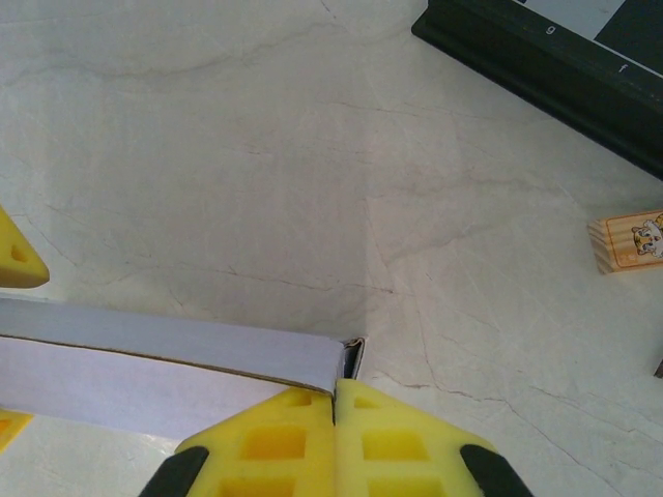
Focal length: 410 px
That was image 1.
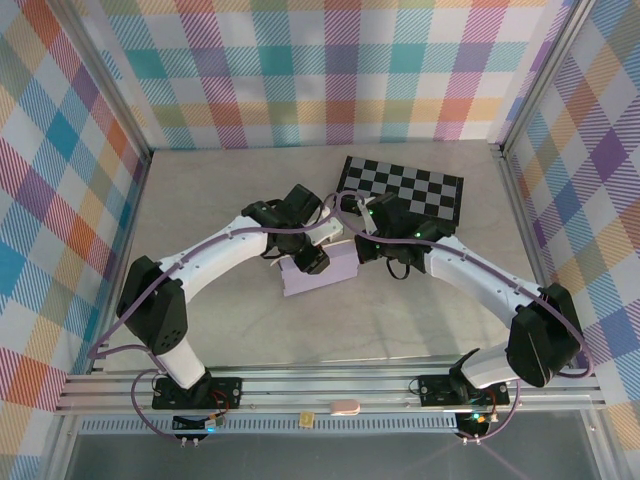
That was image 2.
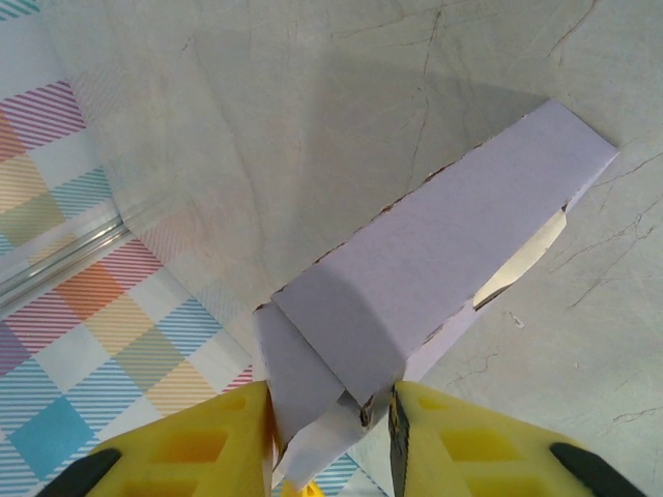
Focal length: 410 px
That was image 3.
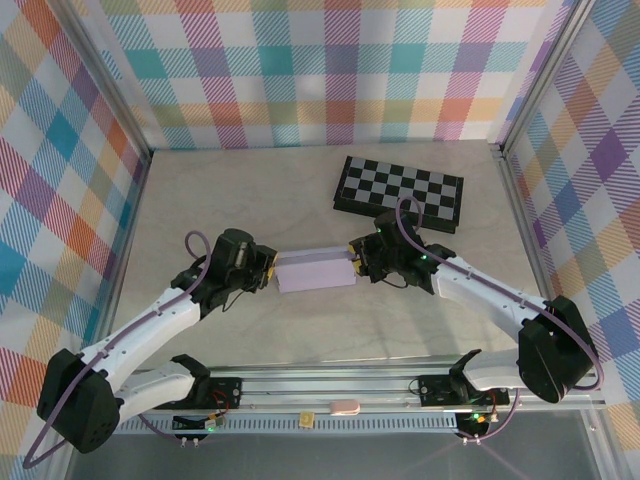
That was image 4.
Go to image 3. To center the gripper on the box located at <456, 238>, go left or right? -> Right
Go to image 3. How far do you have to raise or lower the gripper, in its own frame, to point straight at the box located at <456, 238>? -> 3 centimeters up
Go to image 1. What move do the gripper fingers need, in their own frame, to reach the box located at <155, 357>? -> 4 centimeters to the left, 1 centimeter up, 0 centimeters forward
